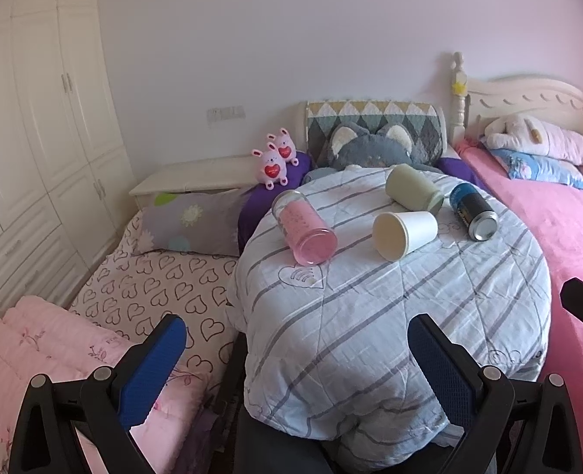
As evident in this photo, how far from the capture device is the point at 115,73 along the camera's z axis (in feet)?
4.477

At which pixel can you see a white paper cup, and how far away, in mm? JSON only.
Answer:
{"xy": [404, 235], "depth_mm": 343}

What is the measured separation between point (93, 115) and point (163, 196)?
95.3 centimetres

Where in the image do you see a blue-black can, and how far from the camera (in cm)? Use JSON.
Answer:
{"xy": [473, 211], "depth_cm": 37.6}

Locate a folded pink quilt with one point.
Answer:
(63, 366)

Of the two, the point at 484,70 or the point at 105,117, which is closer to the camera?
the point at 484,70

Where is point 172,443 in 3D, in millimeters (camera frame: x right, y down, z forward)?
(-263, 450, 411)

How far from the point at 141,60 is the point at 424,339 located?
2.035 metres

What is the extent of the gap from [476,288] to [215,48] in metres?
1.647

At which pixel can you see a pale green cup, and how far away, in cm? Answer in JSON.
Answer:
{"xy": [413, 187], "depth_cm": 45.9}

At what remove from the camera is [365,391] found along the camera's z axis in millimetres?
260

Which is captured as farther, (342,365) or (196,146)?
(196,146)

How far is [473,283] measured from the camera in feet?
1.038

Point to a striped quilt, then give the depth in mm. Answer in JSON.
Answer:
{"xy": [388, 301], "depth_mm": 324}

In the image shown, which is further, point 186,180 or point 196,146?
point 196,146

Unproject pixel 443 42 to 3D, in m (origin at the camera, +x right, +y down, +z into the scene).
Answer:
(0.771, -0.995, 0.925)

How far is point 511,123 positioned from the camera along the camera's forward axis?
0.909m

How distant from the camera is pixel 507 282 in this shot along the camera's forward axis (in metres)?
0.300

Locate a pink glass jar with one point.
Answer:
(304,227)

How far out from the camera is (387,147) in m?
1.040

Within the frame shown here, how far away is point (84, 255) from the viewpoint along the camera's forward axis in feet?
4.652

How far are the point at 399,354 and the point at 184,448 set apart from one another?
548 millimetres

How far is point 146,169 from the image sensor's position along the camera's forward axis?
1844 millimetres
